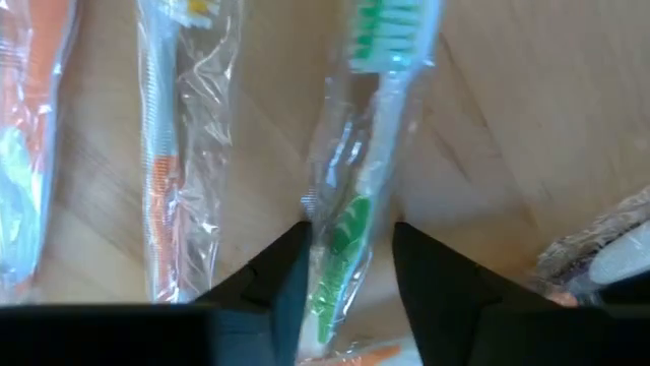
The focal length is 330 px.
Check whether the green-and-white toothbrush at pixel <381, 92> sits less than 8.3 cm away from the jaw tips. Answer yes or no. Yes
